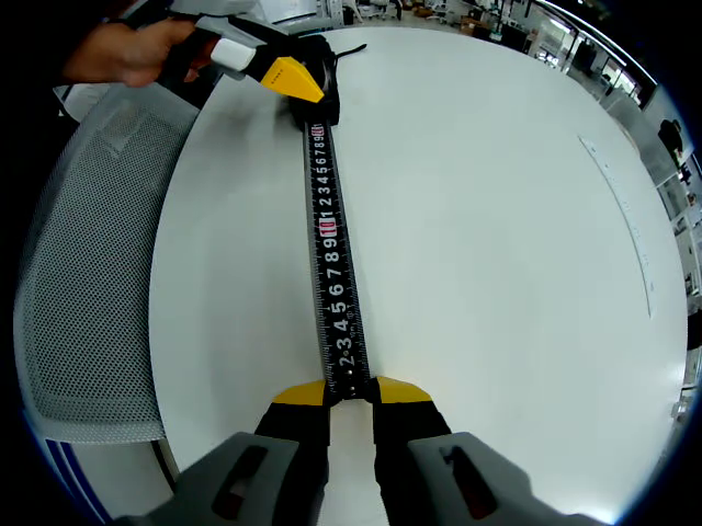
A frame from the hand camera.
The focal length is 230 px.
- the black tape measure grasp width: 23 mm
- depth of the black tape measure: 120 mm
